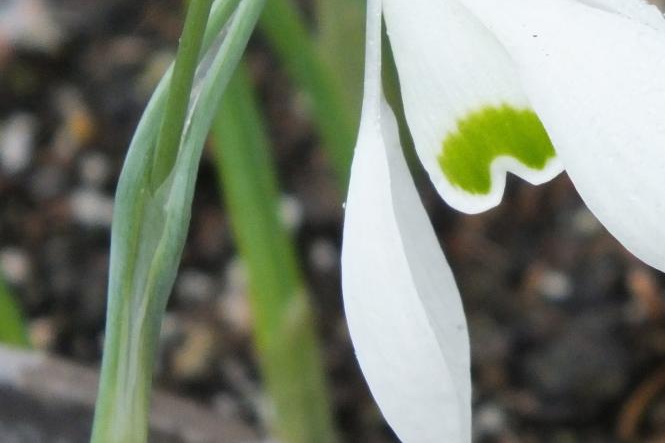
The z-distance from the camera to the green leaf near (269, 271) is 12 cm.
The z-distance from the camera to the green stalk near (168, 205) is 9 cm.
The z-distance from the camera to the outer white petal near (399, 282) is 8 cm.
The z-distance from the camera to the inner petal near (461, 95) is 8 cm.
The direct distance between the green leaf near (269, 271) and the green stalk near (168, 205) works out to 3 cm.
